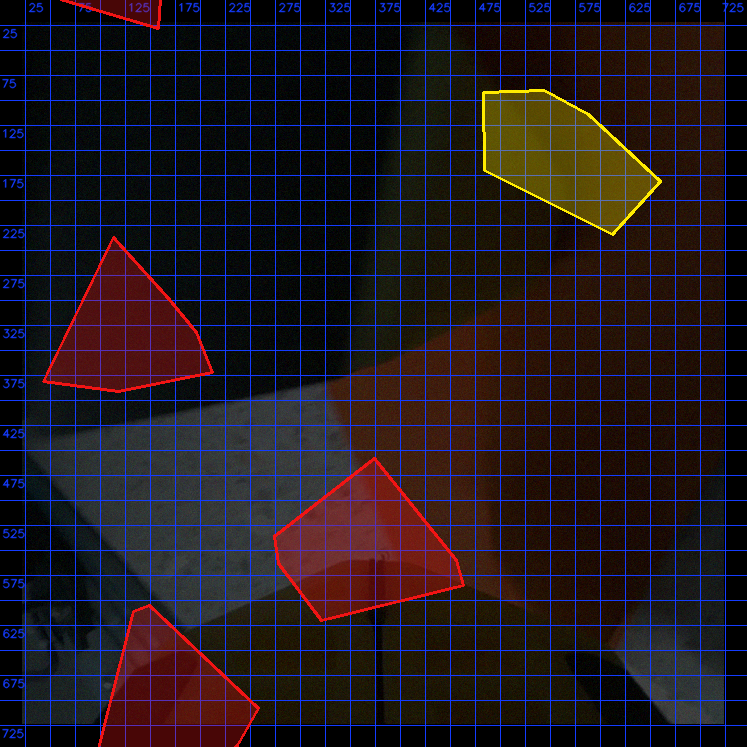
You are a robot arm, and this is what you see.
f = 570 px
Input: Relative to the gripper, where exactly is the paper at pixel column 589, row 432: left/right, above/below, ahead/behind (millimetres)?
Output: 33mm to the right, 25mm up, 10mm forward
